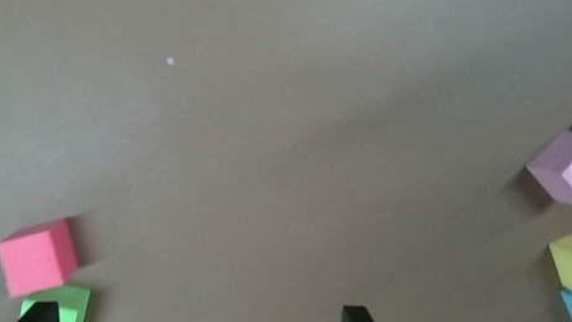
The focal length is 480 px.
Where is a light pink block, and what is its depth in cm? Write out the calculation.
Position in the image: (37, 258)
Opposite edges: (28, 228), (45, 288)
Apparent size = √((45 - 28)² + (288 - 228)²) = 62 px
Actual size ≈ 6.8 cm
Depth = focal length · actual size / apparent size = 480 · 6.8 / 62 = 52.6 cm
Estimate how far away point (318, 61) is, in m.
0.560
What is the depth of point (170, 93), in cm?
55.6
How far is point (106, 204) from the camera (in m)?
0.566
